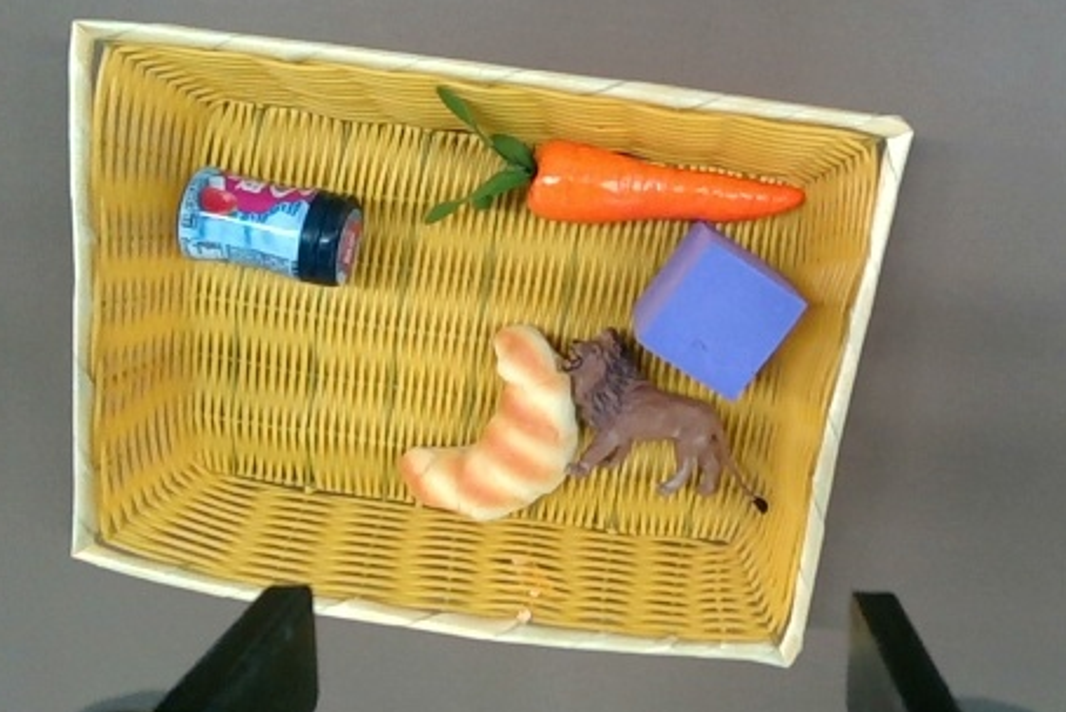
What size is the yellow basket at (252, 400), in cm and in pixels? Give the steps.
Actual span ≈ 38.2 cm
Edge pixels: (77, 300), (848, 396)
Span in the image = √((848 - 77)² + (396 - 300)²) = 777 px
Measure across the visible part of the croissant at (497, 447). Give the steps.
Actual span ≈ 9.9 cm
Edge pixels: (451, 508), (560, 367)
Span in the image = √((560 - 451)² + (508 - 367)²) = 178 px
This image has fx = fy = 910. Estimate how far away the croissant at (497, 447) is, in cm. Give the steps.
Depth = focal length · actual span / span in the image = 910 · 9.9 / 178 = 50.6 cm
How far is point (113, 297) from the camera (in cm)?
45.6
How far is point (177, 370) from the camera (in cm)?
50.6
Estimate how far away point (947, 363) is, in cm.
51.2
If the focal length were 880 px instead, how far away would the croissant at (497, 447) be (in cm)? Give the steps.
Depth = focal length · actual span / span in the image = 880 · 9.9 / 178 = 48.9 cm
